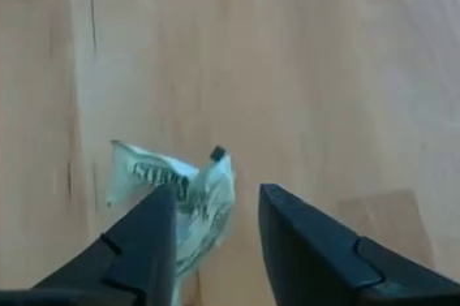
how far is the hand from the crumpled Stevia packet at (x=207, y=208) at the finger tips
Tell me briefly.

The fingertips are 5.4 cm from the crumpled Stevia packet at (x=207, y=208).

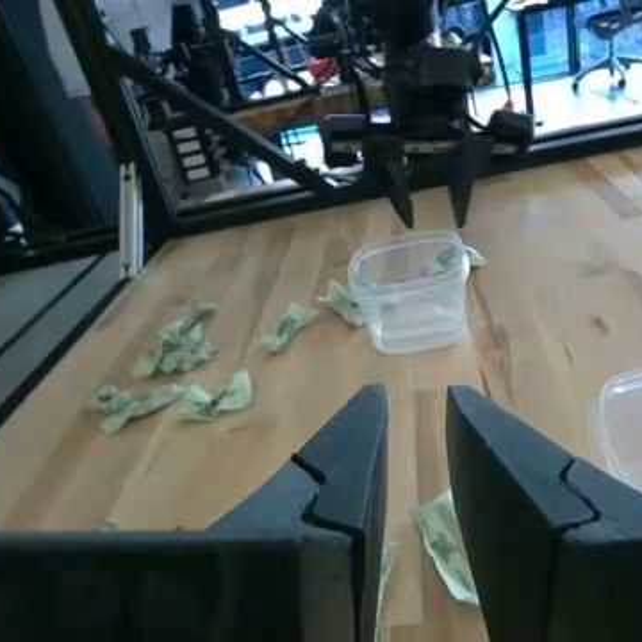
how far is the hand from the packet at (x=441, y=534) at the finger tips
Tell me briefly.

The fingertips are 17.6 cm from the packet at (x=441, y=534).

